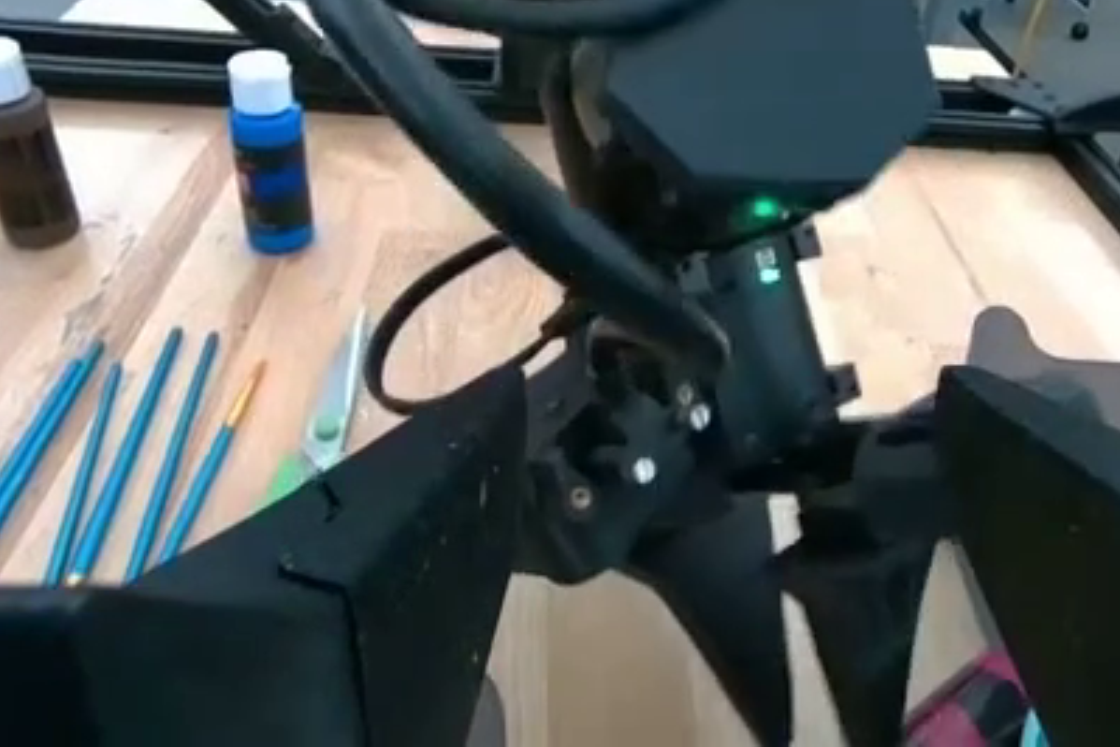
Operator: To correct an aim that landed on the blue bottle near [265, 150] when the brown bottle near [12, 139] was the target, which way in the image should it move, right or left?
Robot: Left.
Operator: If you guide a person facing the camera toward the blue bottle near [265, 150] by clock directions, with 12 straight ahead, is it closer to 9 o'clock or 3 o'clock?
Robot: 3 o'clock.
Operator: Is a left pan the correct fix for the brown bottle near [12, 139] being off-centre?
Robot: Yes.
